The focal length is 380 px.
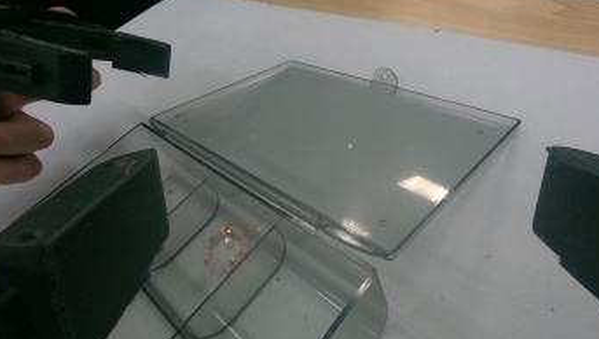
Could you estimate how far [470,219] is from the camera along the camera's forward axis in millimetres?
177

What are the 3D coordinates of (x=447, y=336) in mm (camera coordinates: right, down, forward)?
(59, 66, 148)

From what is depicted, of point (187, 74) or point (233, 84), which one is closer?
point (233, 84)

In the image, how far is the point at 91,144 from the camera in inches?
13.01

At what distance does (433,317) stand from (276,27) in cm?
30.4

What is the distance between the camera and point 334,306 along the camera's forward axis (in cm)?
17.1

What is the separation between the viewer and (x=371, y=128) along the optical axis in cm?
23.8

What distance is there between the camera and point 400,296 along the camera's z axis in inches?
6.47

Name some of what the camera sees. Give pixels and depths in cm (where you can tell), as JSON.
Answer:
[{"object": "lid", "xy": [337, 145], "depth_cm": 23.7}, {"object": "ring", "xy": [227, 247]}]

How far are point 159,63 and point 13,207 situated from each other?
0.561ft

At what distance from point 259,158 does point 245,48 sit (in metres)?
0.155

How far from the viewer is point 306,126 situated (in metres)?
0.259

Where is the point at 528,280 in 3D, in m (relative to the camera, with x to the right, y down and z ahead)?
(0.094, 0.046, 0.151)

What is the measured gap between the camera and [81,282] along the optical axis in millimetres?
64

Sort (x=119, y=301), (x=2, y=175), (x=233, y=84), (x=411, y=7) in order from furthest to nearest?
(x=411, y=7) → (x=233, y=84) → (x=2, y=175) → (x=119, y=301)

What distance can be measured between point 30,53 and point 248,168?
12.5 cm

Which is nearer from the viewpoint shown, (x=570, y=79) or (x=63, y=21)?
(x=570, y=79)

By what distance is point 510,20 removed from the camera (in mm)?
299
